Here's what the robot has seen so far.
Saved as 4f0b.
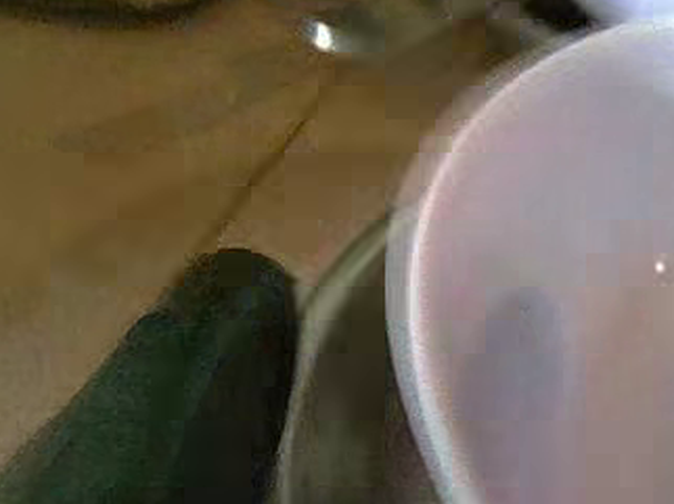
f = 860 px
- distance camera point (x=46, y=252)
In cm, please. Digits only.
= 20.5
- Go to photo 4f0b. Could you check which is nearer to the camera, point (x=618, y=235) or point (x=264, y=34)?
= point (x=618, y=235)
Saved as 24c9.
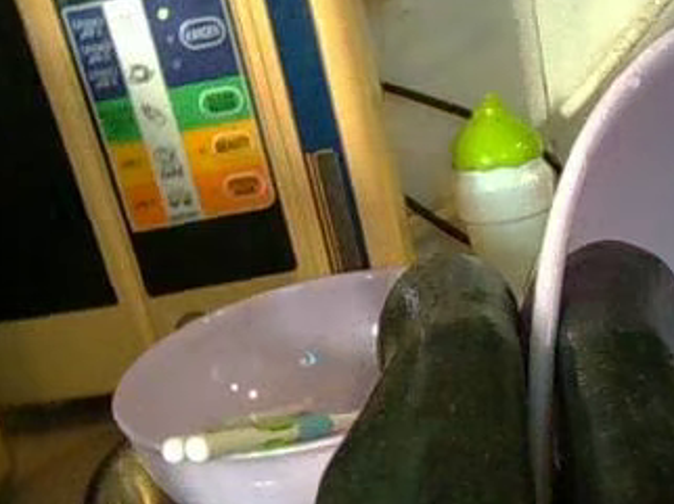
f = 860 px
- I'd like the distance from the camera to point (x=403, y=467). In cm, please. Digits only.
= 6.3
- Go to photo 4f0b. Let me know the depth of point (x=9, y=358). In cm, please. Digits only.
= 18.3
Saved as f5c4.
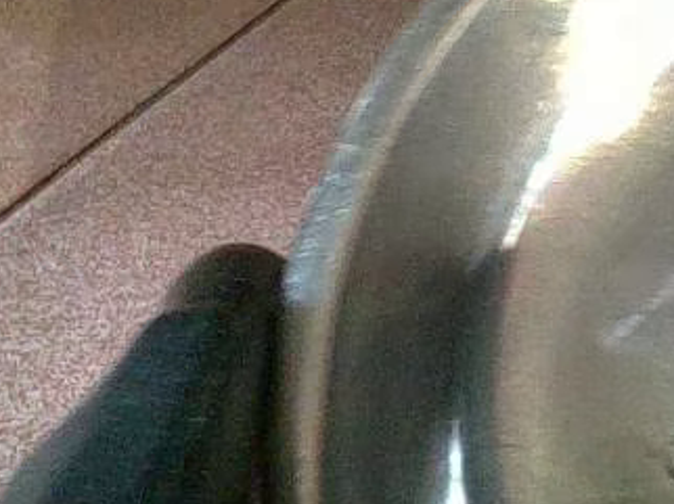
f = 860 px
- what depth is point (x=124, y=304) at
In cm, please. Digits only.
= 12.9
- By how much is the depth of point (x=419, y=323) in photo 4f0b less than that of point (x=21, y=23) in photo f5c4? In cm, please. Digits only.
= 6.5
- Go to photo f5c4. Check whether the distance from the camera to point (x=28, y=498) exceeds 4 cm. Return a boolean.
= true
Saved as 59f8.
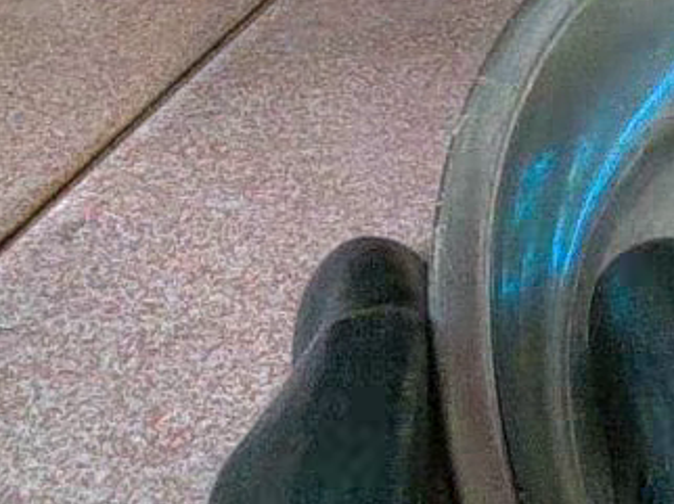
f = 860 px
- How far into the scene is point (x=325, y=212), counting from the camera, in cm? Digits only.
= 12.5
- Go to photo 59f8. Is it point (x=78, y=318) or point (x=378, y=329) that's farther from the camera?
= point (x=78, y=318)
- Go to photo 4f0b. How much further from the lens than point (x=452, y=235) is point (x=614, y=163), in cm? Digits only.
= 2.8
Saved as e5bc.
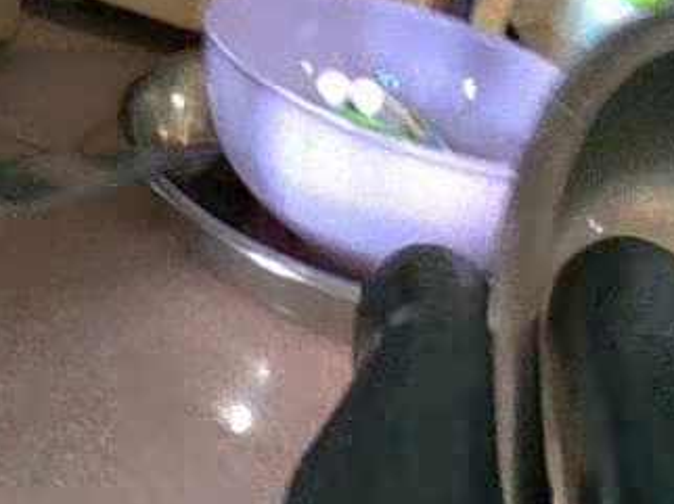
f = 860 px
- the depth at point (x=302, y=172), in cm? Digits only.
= 22.4
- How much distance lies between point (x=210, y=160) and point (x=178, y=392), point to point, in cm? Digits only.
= 7.2
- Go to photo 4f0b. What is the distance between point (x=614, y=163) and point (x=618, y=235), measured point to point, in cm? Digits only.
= 1.2
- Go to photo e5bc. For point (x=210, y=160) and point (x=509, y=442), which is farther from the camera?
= point (x=210, y=160)
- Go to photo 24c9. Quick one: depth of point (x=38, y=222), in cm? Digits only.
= 39.3
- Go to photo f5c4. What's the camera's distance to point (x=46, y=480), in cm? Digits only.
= 6.6
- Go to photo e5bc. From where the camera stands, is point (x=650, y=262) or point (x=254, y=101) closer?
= point (x=650, y=262)
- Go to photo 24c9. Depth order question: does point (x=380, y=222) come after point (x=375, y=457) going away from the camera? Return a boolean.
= true
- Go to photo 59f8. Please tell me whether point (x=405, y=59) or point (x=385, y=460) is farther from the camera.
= point (x=405, y=59)
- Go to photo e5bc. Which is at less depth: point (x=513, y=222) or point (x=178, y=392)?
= point (x=513, y=222)
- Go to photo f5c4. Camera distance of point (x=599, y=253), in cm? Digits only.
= 11.7
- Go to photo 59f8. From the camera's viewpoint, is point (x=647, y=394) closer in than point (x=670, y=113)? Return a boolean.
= true
